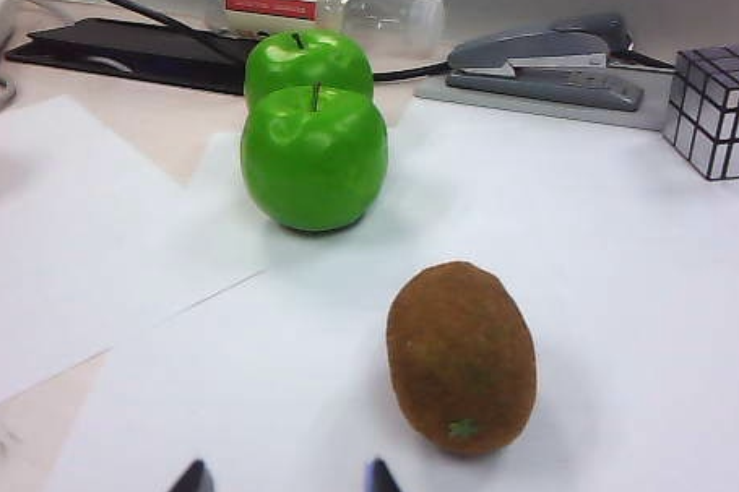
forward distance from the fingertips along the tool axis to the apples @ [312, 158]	0.25m
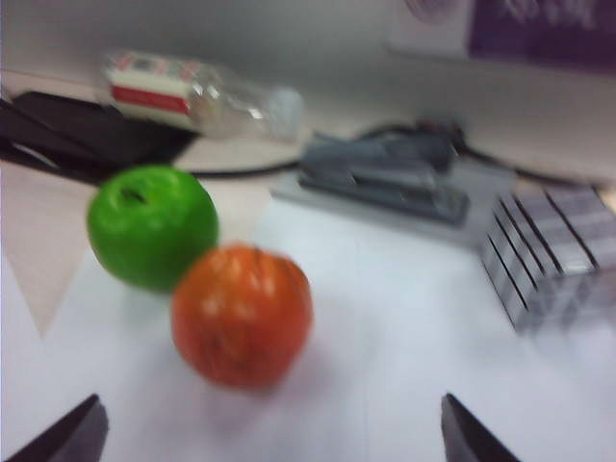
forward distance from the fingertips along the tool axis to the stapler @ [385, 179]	0.25m
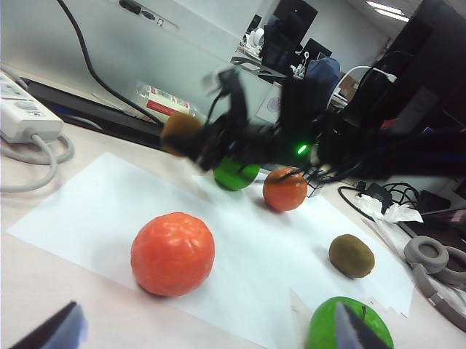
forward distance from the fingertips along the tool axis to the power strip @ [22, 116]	0.28m
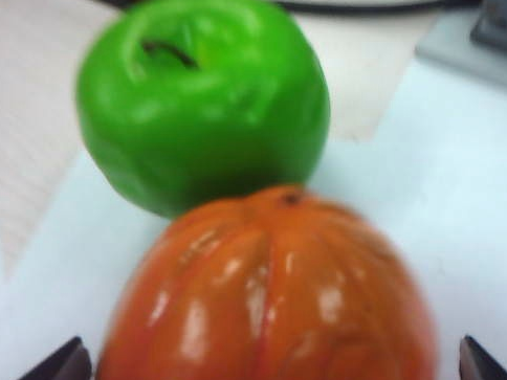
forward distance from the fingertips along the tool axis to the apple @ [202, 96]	0.06m
